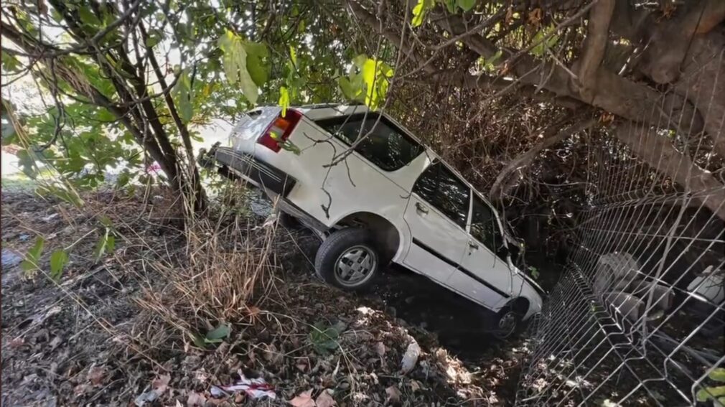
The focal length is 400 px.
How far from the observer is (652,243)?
2.82 metres

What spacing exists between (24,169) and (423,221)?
3.02 meters

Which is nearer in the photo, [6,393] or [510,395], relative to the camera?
[6,393]

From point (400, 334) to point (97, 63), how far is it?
311 centimetres

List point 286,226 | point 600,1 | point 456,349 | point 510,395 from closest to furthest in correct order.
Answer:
point 600,1
point 510,395
point 456,349
point 286,226

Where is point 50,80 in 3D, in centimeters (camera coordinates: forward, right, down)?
(236, -185, -73)

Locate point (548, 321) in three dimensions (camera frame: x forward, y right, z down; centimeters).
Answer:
(383, 179, 114)

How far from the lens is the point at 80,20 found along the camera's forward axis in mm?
2529

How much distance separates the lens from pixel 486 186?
207 inches

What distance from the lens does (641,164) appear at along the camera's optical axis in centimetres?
322

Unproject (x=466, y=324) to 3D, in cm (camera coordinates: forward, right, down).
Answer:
(427, 111, 129)

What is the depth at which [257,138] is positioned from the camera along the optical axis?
3387 millimetres

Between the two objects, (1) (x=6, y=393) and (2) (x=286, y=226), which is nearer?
(1) (x=6, y=393)

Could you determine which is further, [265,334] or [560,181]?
[560,181]

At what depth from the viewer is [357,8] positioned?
2.68m

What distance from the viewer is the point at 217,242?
295cm

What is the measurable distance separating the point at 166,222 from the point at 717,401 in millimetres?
4121

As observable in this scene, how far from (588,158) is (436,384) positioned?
3031 millimetres

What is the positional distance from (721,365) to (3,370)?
11.6 ft

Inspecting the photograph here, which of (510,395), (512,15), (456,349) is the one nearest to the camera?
(512,15)

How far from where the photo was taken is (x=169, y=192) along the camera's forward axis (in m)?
3.93

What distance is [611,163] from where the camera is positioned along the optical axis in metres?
3.83

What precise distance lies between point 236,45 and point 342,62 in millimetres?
2585
